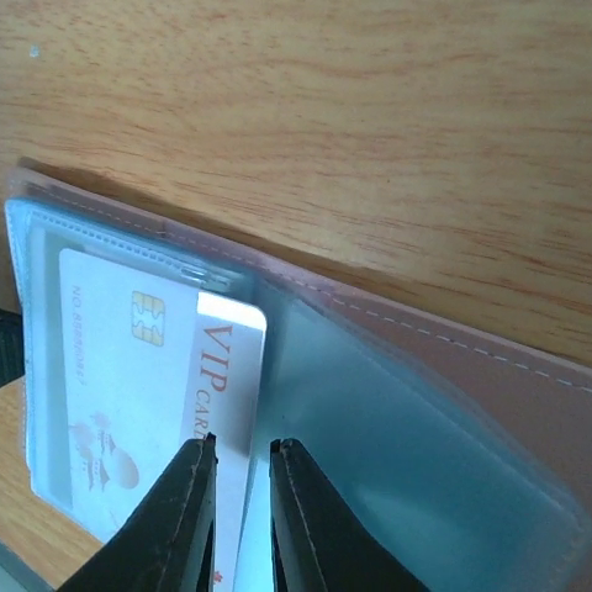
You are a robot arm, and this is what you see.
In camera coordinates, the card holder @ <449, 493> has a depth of 88 millimetres.
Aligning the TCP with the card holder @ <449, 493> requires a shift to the right.
